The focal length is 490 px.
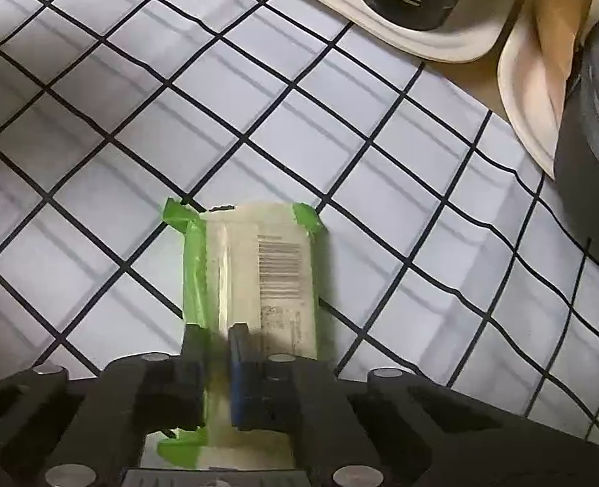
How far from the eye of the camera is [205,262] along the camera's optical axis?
0.555 feet

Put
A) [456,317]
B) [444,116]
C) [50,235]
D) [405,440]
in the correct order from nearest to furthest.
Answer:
[405,440] → [50,235] → [456,317] → [444,116]

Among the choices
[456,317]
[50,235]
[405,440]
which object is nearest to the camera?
[405,440]

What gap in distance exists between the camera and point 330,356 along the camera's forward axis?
20.0 centimetres

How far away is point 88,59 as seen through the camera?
0.729 ft

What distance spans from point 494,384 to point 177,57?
0.222 metres

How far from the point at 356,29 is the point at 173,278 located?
176 millimetres

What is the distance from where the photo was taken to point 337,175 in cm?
22.9

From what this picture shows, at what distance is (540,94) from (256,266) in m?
0.217

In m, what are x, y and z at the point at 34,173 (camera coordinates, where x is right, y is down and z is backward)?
(-0.119, -0.031, -0.198)

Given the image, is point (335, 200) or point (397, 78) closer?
point (335, 200)

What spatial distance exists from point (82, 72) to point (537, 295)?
0.841 feet

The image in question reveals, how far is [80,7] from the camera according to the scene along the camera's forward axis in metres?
0.232

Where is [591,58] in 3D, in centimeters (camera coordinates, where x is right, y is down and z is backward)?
(15.8, -9.2, -21.3)

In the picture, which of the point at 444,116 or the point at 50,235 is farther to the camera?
the point at 444,116

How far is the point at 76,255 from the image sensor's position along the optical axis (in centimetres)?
19.1

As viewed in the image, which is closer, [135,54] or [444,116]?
[135,54]

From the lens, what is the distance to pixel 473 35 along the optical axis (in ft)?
0.892

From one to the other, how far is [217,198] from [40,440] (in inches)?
6.23

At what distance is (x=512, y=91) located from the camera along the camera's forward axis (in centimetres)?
26.0

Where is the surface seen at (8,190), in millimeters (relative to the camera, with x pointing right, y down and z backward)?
(-129, -23, -192)

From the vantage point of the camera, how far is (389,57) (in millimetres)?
262

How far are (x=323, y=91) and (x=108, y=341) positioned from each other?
6.25 inches
